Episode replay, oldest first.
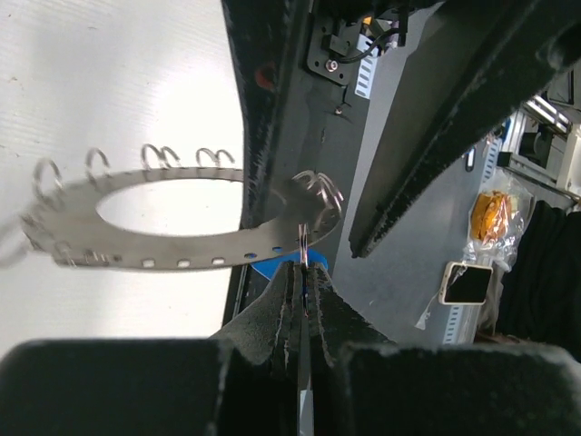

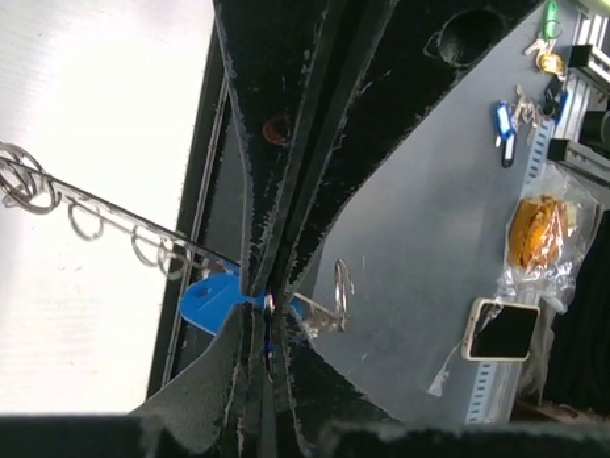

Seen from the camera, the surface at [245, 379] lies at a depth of 3.6 inches.
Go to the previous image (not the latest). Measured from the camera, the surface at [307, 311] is 3.8 inches away.
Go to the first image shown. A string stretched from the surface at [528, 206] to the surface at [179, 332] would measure 27.3 inches.
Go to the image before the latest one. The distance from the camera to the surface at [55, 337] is 14.1 inches.
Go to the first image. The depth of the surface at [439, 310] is 28.4 inches.
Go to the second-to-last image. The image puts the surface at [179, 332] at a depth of 16.6 inches.
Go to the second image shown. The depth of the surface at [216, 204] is 18.0 inches.
